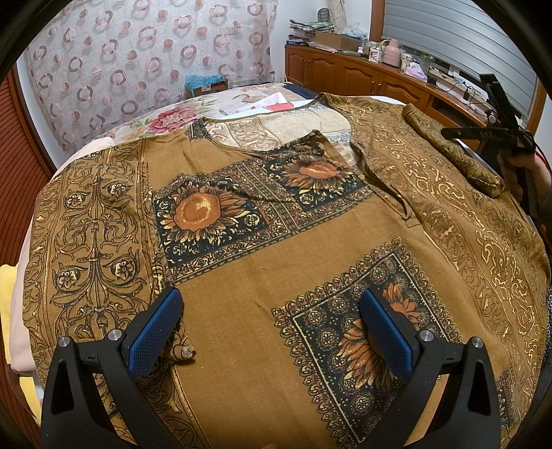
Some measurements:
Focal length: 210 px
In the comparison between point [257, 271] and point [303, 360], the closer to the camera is point [303, 360].
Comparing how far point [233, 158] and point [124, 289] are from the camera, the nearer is point [124, 289].
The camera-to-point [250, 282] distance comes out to 112 millimeters.
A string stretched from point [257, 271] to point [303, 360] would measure 54 millimeters.
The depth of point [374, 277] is 113 millimeters.
